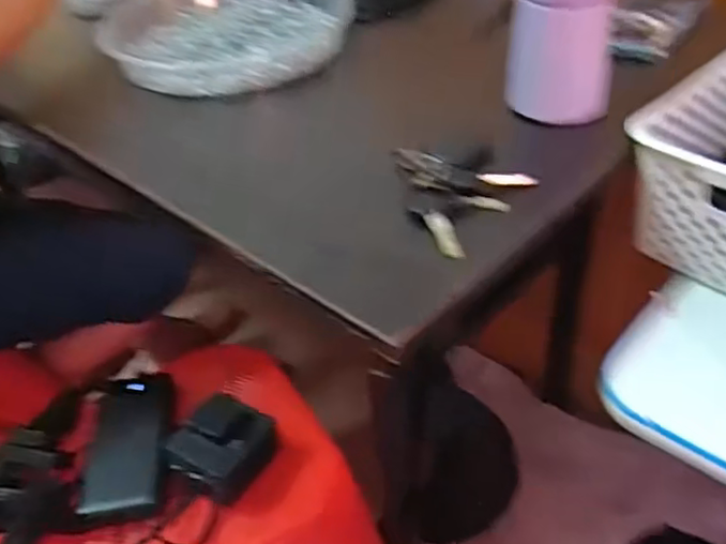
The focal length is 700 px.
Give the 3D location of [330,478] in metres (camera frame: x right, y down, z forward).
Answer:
(-0.029, 0.189, 0.641)

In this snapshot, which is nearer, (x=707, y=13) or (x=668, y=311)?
(x=668, y=311)

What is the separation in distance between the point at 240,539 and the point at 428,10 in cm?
57.0

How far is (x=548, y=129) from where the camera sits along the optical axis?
54.1 cm

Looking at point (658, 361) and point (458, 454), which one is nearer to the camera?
point (658, 361)

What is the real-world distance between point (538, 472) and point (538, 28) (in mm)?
569

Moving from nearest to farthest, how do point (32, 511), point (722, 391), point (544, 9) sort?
1. point (722, 391)
2. point (544, 9)
3. point (32, 511)

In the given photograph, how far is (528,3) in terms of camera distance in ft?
1.707

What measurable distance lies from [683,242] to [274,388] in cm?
41.4

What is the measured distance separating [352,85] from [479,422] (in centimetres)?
40.4

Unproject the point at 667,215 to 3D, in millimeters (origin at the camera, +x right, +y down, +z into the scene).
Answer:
(231, -43, 516)

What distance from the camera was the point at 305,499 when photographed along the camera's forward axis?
2.075 ft

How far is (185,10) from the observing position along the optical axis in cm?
72.3

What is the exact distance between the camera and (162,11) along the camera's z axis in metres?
0.713

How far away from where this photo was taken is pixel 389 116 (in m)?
0.762

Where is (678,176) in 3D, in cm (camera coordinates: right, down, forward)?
(22.8, -6.9, 49.2)

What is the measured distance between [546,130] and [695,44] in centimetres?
29.1

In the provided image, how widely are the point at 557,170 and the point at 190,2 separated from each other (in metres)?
0.423

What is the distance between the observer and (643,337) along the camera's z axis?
0.523 meters

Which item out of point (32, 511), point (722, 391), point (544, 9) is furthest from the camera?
point (32, 511)

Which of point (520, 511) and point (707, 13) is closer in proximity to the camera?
point (707, 13)

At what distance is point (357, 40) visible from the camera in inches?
29.10

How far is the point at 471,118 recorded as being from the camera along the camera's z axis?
2.551ft
